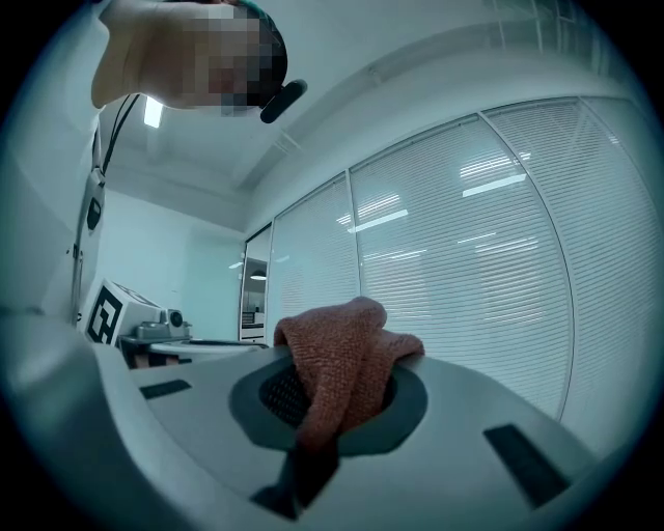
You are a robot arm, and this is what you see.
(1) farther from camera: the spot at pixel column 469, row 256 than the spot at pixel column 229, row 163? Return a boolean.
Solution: False
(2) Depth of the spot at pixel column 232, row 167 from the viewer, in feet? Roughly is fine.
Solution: ~7 feet.
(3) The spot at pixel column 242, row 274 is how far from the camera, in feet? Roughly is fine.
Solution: ~7 feet.
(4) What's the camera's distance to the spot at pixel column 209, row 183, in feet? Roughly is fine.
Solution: ~7 feet.
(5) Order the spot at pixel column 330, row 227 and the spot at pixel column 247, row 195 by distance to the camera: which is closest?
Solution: The spot at pixel column 330, row 227.
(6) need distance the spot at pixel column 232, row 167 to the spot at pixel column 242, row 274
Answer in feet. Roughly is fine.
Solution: ~6 feet.
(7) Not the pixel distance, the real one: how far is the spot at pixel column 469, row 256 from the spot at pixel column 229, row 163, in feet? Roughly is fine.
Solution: ~10 feet.
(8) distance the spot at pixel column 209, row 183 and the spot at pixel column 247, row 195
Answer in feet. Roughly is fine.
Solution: ~2 feet.
